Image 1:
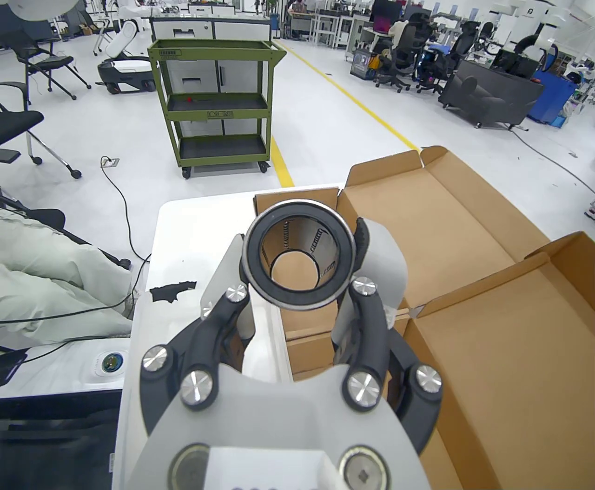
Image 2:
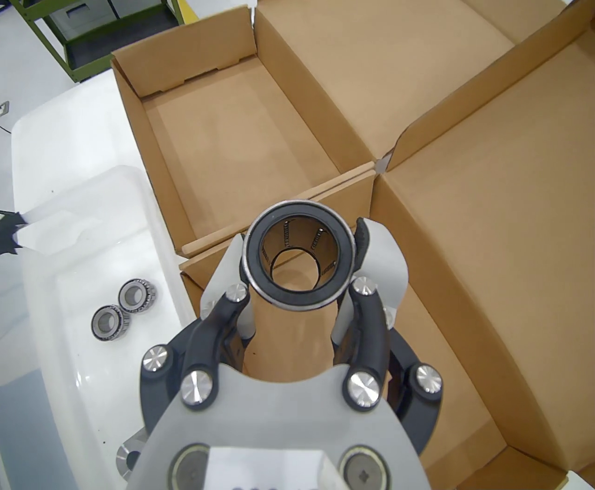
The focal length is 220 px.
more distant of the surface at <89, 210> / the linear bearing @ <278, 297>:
The surface at <89, 210>.
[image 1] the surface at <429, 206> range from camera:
1.5 ft.
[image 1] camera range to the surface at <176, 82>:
4.7 ft.
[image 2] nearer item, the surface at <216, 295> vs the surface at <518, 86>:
The surface at <216, 295>.
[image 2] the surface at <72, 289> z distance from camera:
0.8 ft.
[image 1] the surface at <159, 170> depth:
5.3 ft.
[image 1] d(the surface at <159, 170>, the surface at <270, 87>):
3.2 ft.
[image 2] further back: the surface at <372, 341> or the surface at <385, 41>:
The surface at <385, 41>.
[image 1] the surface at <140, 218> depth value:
4.3 ft.
